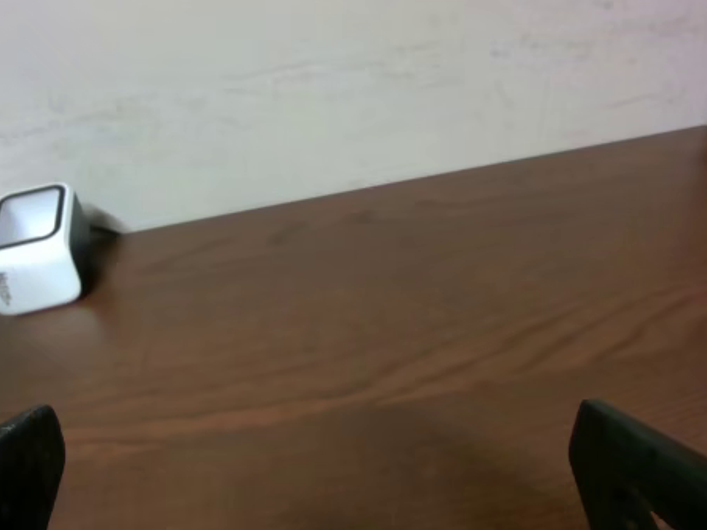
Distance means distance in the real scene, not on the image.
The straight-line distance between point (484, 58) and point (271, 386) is 17.4in.
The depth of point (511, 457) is 10.9in.
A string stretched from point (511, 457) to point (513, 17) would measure 18.9in.
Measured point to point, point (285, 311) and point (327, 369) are 3.3in apart.
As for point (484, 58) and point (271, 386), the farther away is point (484, 58).
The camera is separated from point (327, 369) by 13.9in.
